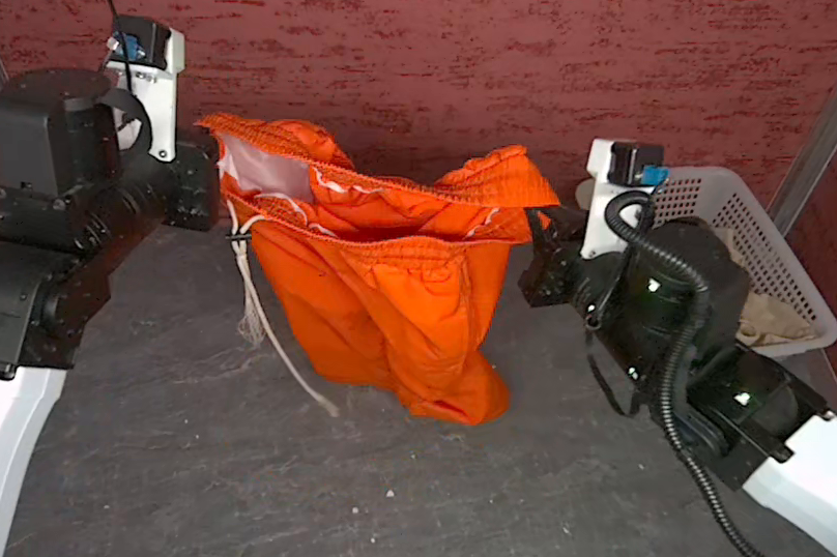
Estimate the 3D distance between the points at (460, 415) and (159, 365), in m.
0.437
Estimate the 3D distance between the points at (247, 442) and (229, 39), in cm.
53.9
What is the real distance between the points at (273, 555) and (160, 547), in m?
0.137
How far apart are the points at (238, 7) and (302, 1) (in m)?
0.085
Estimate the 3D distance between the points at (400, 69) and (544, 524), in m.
0.629
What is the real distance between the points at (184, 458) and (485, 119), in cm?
63.6
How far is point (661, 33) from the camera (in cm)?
99.9
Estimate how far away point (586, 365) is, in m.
0.629
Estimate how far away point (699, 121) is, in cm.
111.9
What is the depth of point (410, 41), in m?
1.007
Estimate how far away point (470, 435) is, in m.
0.991
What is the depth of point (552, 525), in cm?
91.9
